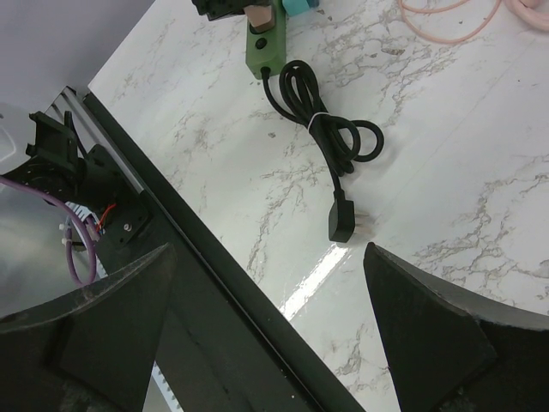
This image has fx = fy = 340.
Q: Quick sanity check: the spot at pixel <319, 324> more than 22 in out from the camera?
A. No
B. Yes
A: A. No
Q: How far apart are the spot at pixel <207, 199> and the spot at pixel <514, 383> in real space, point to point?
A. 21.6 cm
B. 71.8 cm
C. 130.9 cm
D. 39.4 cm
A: D. 39.4 cm
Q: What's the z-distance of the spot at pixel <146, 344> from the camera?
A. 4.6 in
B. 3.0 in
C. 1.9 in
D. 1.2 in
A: A. 4.6 in
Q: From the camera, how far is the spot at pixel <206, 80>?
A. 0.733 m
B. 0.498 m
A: B. 0.498 m
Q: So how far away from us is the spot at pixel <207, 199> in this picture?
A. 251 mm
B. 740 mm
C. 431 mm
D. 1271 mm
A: C. 431 mm
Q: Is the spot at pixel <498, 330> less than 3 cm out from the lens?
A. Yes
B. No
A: B. No
